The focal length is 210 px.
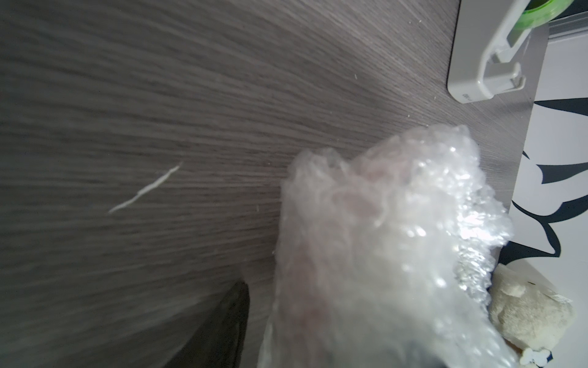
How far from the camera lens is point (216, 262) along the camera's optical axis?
85 mm

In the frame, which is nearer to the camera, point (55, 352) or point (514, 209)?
point (55, 352)

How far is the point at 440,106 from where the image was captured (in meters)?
0.183

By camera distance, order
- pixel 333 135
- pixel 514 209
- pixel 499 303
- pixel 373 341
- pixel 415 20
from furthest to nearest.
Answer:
1. pixel 514 209
2. pixel 499 303
3. pixel 415 20
4. pixel 333 135
5. pixel 373 341

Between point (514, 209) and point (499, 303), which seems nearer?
point (499, 303)

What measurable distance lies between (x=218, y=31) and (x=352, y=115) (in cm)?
7.5

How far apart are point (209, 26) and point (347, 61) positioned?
2.69 inches

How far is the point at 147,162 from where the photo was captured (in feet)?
0.219

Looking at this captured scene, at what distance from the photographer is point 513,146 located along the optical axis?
1.330 ft

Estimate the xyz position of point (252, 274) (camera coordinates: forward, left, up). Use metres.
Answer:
(0.097, 0.021, -0.042)

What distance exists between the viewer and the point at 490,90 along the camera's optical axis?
0.589ft

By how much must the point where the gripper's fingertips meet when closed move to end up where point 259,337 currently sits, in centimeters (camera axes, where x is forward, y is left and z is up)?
(0.9, 2.0, -2.5)

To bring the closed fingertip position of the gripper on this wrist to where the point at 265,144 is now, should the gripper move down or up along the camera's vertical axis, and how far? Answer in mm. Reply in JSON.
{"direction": "up", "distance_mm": 64}

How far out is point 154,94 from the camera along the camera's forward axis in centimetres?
6.5

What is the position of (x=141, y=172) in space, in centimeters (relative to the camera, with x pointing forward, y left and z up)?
(6.6, 5.0, 0.2)

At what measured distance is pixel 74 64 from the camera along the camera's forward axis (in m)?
0.054

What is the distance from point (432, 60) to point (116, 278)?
8.84 inches

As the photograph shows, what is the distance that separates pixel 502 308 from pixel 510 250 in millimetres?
176

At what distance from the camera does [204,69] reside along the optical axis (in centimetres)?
7.2

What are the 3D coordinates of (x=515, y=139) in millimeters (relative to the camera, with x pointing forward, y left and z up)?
(406, -432, 72)

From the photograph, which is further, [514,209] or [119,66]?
[514,209]

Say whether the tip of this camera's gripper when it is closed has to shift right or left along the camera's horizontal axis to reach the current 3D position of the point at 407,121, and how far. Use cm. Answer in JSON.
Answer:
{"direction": "right", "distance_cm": 8.2}

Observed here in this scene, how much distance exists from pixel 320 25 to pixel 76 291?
0.425 ft

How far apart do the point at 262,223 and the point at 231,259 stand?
1.9 centimetres

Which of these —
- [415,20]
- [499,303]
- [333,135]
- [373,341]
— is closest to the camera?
[373,341]

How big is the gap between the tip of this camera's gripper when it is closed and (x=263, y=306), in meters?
0.021

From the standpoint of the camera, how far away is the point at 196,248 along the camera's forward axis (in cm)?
8.0
